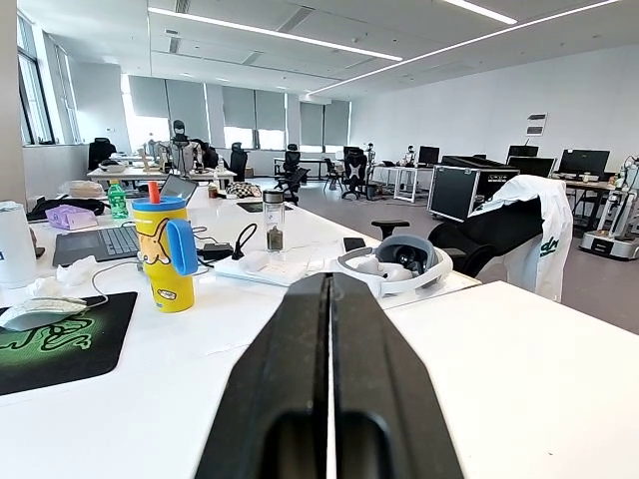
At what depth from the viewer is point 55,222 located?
110.7cm

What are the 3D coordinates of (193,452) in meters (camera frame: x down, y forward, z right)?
(0.198, 0.314, -0.138)

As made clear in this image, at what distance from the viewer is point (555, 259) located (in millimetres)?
1446

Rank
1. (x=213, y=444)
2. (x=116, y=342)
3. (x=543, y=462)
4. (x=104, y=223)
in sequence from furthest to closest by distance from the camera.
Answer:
(x=104, y=223)
(x=116, y=342)
(x=543, y=462)
(x=213, y=444)

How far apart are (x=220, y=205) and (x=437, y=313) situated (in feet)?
4.627

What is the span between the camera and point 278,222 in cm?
92.4

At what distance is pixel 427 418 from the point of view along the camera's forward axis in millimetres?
51

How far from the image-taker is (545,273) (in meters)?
1.461

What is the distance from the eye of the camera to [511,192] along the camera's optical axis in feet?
5.352

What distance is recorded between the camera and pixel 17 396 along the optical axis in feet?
1.221

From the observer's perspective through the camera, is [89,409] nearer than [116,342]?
Yes

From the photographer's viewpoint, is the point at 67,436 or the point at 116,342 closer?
the point at 67,436

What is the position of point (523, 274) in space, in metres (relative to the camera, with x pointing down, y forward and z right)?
(0.068, 1.539, 1.001)

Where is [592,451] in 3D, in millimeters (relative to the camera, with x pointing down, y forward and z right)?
(207, 323, 290)

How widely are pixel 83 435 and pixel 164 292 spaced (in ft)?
0.907

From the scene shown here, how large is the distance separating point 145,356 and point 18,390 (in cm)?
14.6

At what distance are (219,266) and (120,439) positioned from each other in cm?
46.4

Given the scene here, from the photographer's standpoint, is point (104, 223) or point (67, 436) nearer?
point (67, 436)

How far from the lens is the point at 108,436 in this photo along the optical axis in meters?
0.328

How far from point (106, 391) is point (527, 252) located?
67.40 inches

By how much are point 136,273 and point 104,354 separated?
1.115 ft

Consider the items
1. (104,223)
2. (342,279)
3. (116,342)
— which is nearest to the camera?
(342,279)

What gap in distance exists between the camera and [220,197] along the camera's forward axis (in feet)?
6.229
